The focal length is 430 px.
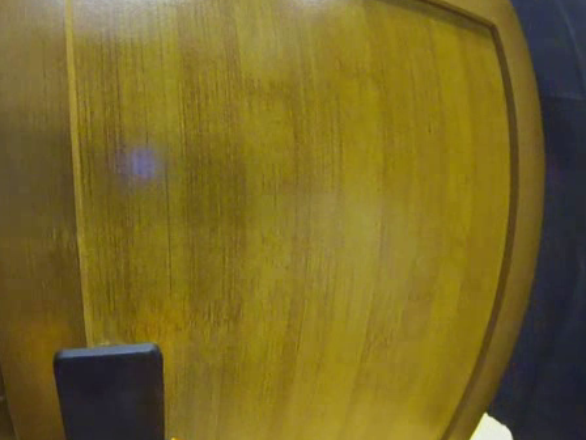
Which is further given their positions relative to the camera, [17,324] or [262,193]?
[262,193]

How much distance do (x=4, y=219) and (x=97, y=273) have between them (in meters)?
0.047

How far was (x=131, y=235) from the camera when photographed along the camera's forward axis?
161mm

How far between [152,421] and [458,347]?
211 millimetres

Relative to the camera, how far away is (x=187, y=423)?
18.8 centimetres

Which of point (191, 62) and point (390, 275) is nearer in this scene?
point (191, 62)

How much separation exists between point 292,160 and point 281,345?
0.324 feet

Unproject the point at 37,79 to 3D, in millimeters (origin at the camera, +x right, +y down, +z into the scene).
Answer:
(-88, -63, 126)

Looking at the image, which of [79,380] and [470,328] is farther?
[470,328]

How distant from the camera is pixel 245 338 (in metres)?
0.190

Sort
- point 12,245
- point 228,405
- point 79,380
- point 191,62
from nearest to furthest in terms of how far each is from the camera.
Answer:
1. point 79,380
2. point 12,245
3. point 191,62
4. point 228,405

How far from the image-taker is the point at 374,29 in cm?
19.1

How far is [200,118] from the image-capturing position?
165 mm

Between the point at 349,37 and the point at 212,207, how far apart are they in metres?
0.116

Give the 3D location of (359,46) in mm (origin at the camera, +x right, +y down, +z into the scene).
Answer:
(40, -93, 189)

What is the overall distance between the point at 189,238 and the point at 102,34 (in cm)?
10.4

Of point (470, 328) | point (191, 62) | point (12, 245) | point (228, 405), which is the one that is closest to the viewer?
point (12, 245)

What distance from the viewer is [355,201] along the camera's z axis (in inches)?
7.85

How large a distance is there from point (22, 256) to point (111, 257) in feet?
0.124

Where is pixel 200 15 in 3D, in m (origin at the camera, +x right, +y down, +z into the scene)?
(-0.030, -0.100, 0.158)

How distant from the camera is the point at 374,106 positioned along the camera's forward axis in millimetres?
196

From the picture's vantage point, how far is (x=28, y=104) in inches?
4.94

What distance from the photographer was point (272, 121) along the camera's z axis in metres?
0.177
